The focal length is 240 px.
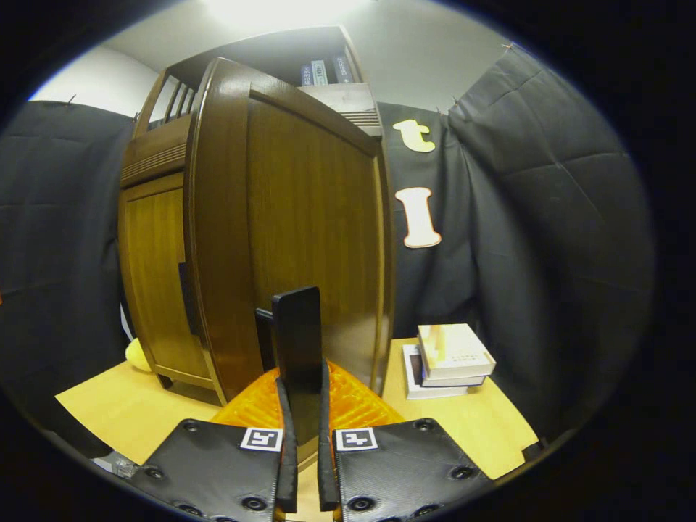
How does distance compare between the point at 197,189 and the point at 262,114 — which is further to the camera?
the point at 262,114

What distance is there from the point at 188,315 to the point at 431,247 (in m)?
1.064

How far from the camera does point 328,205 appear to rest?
21.7cm

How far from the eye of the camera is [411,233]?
1103mm

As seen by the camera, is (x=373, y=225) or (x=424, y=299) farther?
(x=424, y=299)

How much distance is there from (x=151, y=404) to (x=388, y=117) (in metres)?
1.757

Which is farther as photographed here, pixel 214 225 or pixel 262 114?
pixel 262 114

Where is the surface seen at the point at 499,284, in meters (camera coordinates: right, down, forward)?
(0.653, 0.105, 0.836)

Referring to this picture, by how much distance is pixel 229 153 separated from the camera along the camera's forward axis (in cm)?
11.6

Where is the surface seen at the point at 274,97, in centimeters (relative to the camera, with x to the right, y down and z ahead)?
(-5.1, -15.3, 13.9)

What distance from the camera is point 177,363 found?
36.1 cm

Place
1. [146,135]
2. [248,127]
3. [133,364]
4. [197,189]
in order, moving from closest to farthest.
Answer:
[197,189], [248,127], [146,135], [133,364]

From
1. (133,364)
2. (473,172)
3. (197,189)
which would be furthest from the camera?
(473,172)

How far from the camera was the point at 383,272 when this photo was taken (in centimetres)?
34.1

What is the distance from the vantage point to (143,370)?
1.439 feet

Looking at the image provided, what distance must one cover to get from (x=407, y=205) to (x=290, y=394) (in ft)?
3.675

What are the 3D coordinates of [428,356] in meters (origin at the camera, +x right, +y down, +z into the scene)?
(0.219, 0.275, 0.538)

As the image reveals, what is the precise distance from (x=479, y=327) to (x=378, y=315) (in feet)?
2.937

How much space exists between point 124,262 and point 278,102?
1.566 feet

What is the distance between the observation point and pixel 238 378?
12.3 centimetres

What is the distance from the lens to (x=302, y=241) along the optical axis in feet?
0.608

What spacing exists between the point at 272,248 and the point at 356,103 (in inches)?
13.40

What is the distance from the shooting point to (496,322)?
83.2cm
